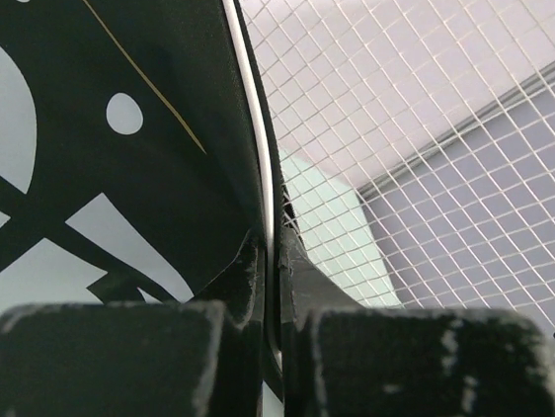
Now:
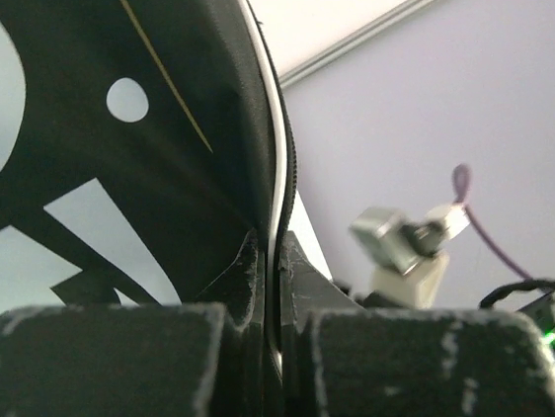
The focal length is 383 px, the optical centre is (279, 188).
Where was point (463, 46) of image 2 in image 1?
out of view
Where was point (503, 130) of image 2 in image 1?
out of view
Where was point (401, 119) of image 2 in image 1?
[506, 216]
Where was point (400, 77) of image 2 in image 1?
[501, 172]
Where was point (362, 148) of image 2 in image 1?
[464, 247]
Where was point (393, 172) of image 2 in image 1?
[500, 274]
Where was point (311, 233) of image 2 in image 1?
hidden
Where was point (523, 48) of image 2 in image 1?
out of view
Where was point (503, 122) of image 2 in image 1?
out of view
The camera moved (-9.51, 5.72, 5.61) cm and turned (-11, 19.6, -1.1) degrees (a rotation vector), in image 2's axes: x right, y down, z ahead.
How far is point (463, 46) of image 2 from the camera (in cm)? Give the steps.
Match in image 1: out of view, so can't triangulate
Depth by eye ≈ 86.4 cm
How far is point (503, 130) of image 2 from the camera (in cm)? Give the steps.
Match in image 1: out of view, so can't triangulate
Depth by eye ≈ 80.5 cm
